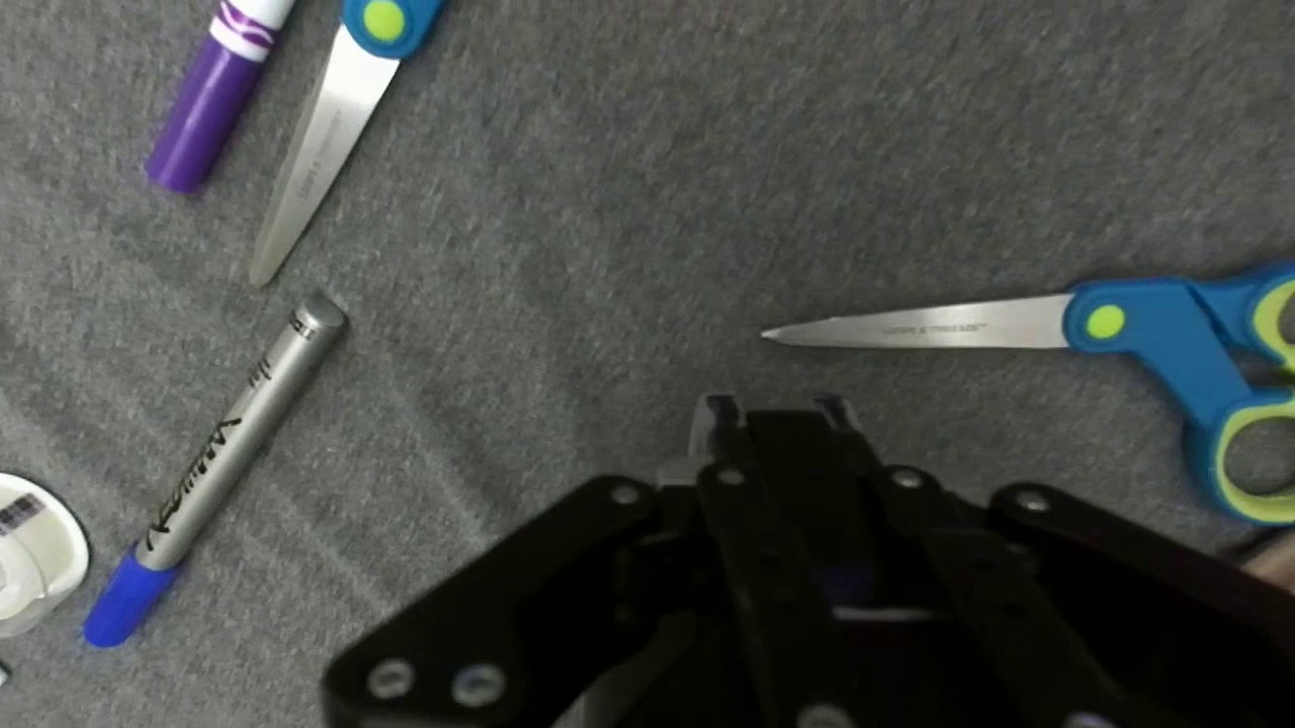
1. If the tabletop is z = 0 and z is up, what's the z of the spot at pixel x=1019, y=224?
About 0.0 cm
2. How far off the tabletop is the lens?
About 21.8 cm
